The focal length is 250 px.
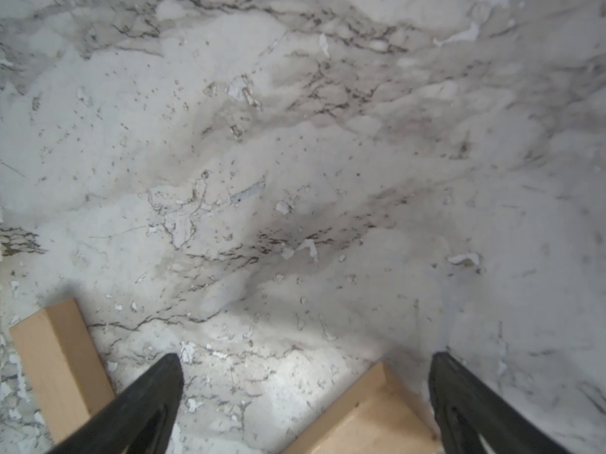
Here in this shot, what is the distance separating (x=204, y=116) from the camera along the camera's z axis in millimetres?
116

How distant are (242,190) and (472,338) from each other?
0.110m

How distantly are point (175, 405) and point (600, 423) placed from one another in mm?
156

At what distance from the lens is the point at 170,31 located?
117mm

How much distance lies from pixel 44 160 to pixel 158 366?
5.10 inches

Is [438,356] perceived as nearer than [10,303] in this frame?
Yes

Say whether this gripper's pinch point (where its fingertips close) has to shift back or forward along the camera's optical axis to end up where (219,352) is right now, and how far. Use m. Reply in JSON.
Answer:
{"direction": "forward", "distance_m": 0.027}

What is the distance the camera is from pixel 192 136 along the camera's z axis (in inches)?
4.65

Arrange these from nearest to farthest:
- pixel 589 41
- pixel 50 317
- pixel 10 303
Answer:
pixel 589 41, pixel 50 317, pixel 10 303

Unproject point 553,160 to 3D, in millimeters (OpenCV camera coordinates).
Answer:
(90, -22, 92)

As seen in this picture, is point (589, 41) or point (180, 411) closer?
point (589, 41)

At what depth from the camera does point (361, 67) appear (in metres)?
0.102

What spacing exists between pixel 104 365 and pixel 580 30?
247mm

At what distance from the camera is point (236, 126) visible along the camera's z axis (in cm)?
11.4

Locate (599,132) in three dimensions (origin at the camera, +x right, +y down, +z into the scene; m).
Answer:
(0.102, -0.031, 0.089)

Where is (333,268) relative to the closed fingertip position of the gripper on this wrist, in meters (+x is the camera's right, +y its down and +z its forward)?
(0.014, -0.033, 0.014)

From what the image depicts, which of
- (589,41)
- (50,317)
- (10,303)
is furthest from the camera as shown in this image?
(10,303)

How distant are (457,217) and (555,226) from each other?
0.106 feet

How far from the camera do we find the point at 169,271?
12.5 centimetres

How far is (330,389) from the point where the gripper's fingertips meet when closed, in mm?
28

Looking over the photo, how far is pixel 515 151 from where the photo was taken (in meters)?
0.094

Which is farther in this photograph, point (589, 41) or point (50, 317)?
point (50, 317)

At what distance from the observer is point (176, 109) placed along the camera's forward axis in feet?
0.389

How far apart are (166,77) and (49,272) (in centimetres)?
12.0

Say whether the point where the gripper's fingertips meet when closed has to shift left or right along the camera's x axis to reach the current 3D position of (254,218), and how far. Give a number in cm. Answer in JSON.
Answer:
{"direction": "left", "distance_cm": 2.1}

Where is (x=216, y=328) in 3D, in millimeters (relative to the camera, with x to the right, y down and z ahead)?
(-42, 45, 122)

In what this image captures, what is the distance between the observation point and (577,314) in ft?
0.309
